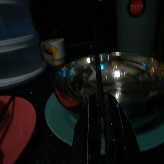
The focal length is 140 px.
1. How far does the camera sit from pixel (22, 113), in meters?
0.240m
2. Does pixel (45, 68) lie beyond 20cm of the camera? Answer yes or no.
Yes
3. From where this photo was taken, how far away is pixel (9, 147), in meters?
0.179m
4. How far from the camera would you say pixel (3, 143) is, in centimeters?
18.9cm
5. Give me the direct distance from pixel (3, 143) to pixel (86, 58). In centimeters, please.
17.9cm
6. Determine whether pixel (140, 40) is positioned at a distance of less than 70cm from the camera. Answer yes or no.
Yes
